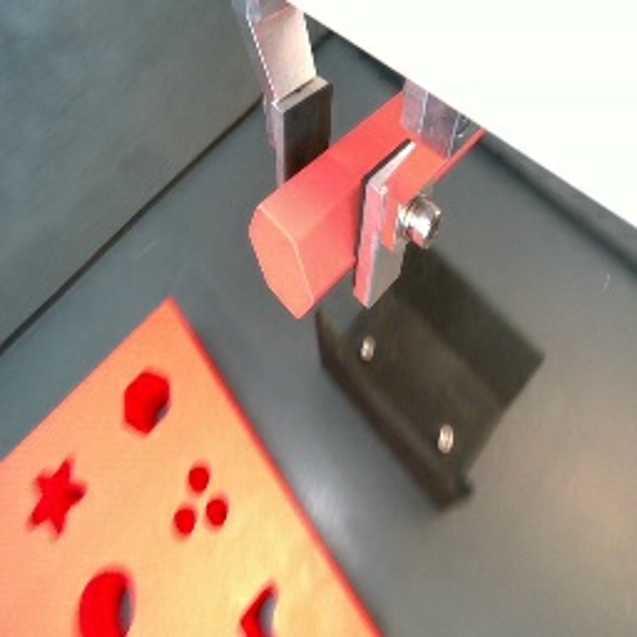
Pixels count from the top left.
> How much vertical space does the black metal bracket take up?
I'd say 2.6 in.
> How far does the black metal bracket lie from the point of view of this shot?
11.9 in from the camera.
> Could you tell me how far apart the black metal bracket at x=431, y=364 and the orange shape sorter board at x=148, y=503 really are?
8.4 in or so.
